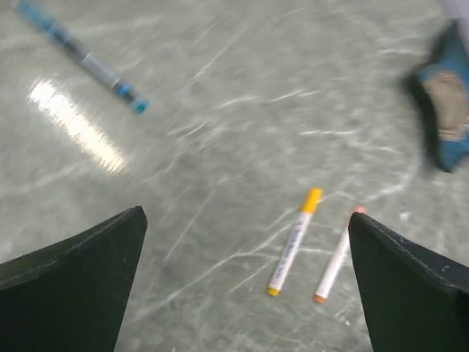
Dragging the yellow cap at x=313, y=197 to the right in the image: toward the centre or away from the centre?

Away from the centre.

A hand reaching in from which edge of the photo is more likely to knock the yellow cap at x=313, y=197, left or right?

Right.

